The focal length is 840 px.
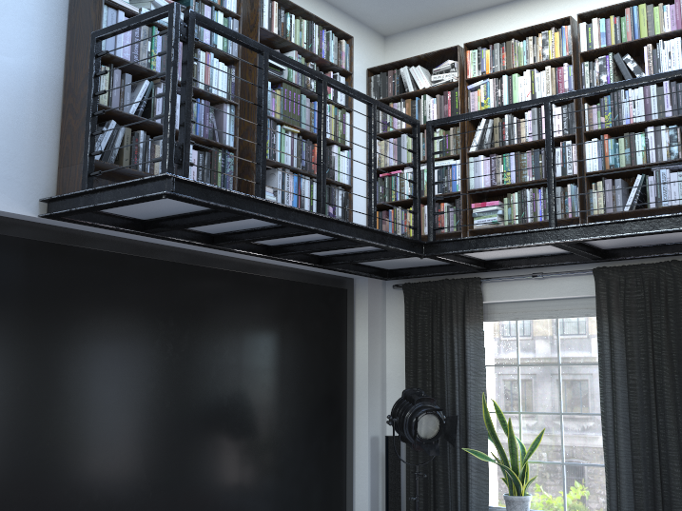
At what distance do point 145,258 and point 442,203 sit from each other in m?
2.34

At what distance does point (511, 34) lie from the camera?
6141mm

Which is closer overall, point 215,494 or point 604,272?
point 215,494

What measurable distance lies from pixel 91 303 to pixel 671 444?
11.8 ft

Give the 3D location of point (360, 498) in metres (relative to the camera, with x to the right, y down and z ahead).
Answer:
(0.15, 1.83, 6.43)

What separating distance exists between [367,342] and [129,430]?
2.25m

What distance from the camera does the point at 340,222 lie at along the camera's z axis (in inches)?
190

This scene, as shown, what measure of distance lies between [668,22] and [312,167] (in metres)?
2.55

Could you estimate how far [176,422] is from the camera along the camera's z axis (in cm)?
510

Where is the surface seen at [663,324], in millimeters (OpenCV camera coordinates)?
(2068, 439, 5356)

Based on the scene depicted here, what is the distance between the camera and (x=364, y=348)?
657 cm

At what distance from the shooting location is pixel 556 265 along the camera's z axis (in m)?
5.96

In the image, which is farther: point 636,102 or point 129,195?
point 636,102

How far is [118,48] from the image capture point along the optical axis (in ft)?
13.7

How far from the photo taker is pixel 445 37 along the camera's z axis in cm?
679

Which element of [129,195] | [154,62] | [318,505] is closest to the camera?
[129,195]

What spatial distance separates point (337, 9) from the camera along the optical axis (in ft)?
21.7

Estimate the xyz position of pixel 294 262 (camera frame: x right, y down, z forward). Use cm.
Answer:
(-32, 4, 584)

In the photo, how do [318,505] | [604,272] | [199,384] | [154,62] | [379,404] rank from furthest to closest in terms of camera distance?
[379,404]
[318,505]
[604,272]
[199,384]
[154,62]

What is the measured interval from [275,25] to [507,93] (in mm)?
1764

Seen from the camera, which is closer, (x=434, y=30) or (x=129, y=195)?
(x=129, y=195)

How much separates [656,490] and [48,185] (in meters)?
4.03

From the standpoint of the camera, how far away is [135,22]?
4090 millimetres
